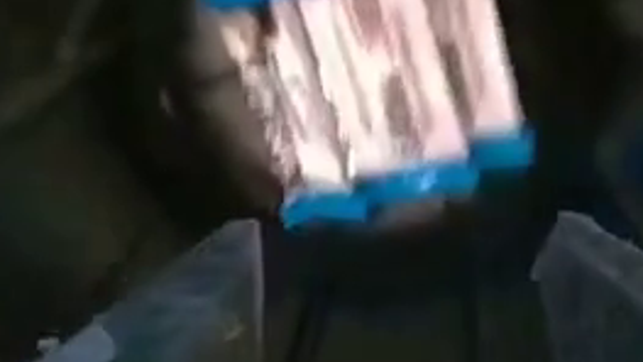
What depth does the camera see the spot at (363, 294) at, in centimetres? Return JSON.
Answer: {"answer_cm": 27.7}
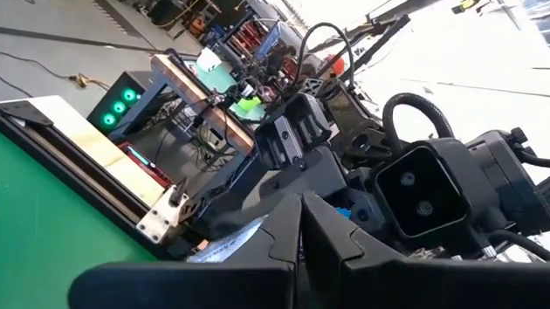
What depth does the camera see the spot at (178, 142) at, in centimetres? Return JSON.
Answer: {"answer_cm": 247.7}
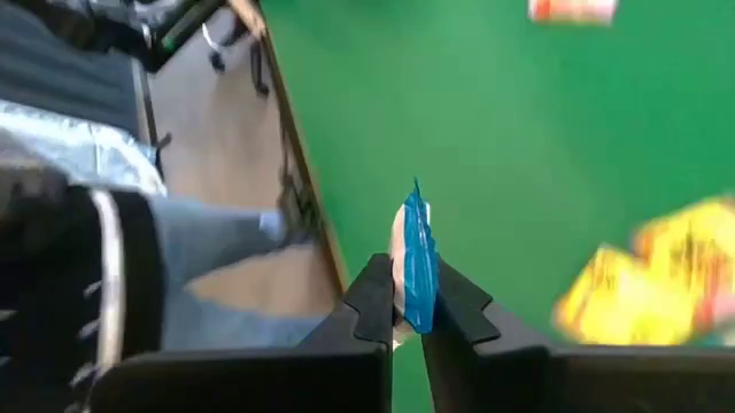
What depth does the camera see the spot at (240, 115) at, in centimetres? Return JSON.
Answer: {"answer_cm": 169.6}
